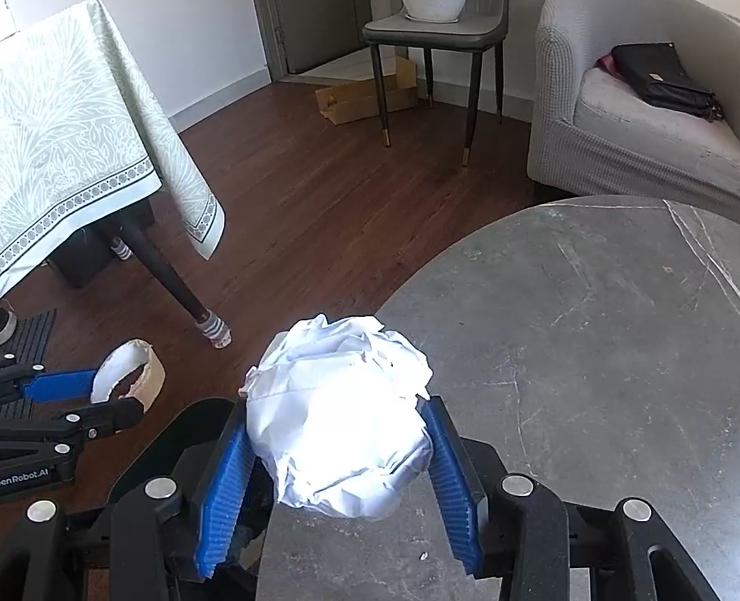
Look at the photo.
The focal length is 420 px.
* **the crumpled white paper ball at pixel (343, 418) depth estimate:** 0.10 m
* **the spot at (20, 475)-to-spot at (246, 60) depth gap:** 1.77 m
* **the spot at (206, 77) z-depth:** 1.75 m
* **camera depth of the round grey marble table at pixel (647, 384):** 0.18 m
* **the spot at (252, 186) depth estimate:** 1.30 m
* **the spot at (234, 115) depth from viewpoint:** 1.79 m
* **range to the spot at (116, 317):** 0.95 m
